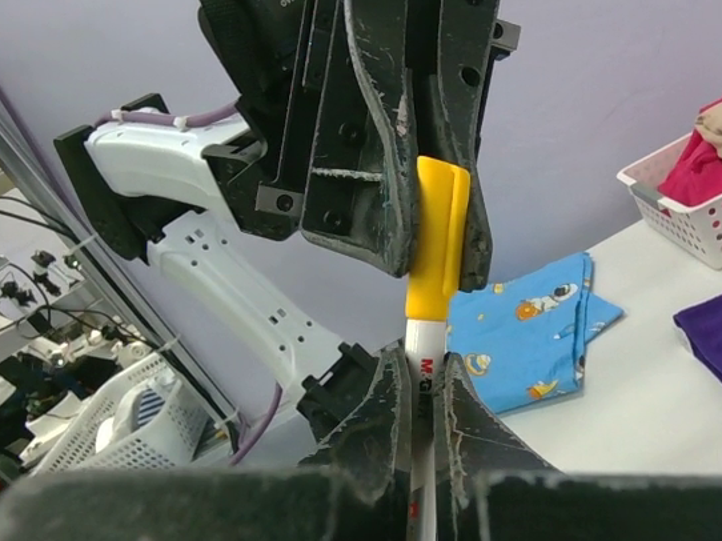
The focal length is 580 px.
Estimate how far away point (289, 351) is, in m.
0.51
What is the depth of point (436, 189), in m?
0.14
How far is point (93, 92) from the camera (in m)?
0.71
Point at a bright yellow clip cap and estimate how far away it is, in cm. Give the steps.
Location: (445, 179)
Edge pixels: (431, 320), (444, 161)
Size in the image = sqrt((444 - 431)**2 + (320 - 161)**2) = 160 px
Actual size ~ 3.9 cm
Distance = focal length * actual size / size in the image = 580 * 3.9 / 160 = 14.1 cm
